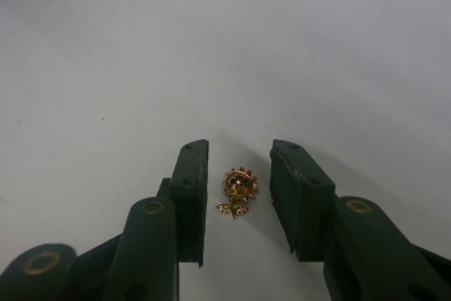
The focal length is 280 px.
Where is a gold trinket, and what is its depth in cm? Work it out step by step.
Location: (237, 191)
Opposite edges: (231, 218), (245, 169)
Apparent span = √((245 - 231)² + (218 - 169)²) = 51 px
Real span ≈ 2.1 cm
Depth = focal length · real span / apparent span = 280 · 2.1 / 51 = 11.5 cm
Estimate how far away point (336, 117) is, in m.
0.12
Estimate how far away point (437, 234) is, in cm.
10.1
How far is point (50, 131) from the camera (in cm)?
14.6
